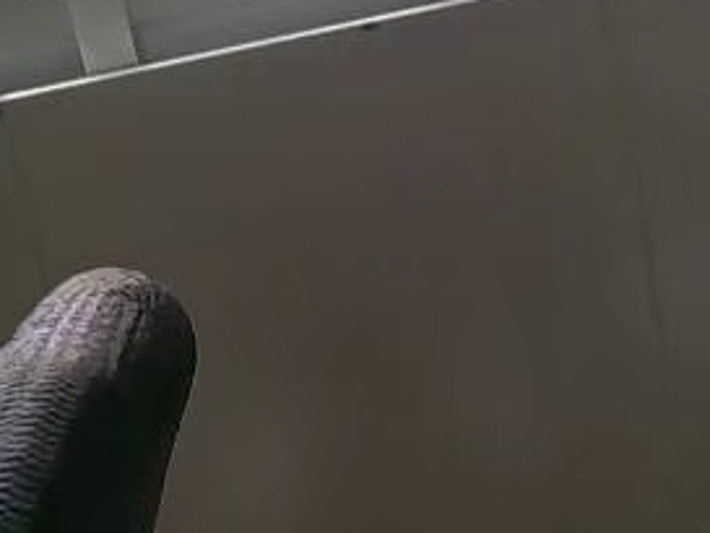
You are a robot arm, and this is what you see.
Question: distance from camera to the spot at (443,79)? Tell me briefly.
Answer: About 33.2 cm.

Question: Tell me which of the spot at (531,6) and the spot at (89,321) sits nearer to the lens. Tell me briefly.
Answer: The spot at (89,321) is nearer.

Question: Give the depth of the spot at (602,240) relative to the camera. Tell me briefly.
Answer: 35.2 cm from the camera.

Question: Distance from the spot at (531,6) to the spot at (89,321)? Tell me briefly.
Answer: About 26.9 cm apart.

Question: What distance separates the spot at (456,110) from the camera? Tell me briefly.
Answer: Somewhere near 33.5 cm.

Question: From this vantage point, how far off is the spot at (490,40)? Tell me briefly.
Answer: That's 33.2 cm.

